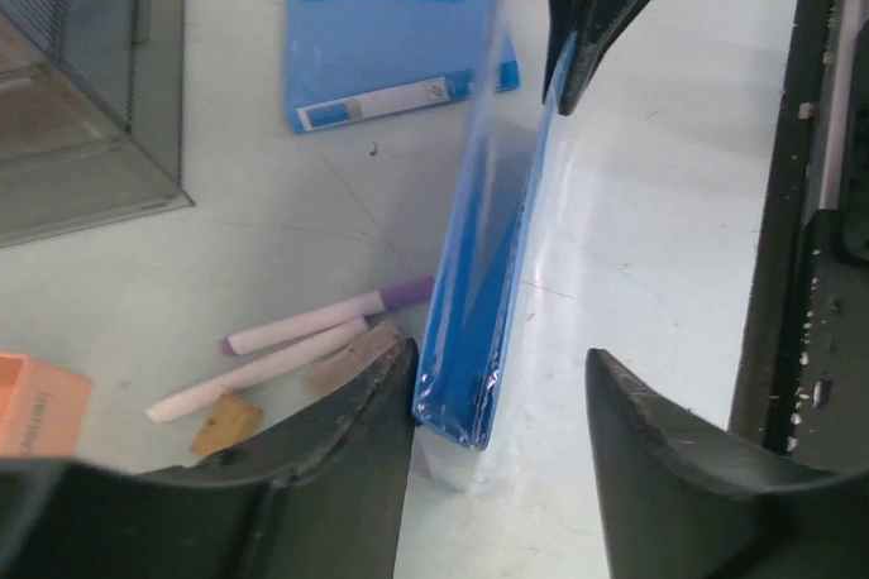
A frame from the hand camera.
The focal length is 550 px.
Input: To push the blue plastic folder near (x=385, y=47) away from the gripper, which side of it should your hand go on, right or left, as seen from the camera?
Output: right
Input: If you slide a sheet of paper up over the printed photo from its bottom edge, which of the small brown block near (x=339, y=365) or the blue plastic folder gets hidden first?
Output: the small brown block
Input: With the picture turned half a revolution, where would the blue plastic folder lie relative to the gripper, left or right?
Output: right
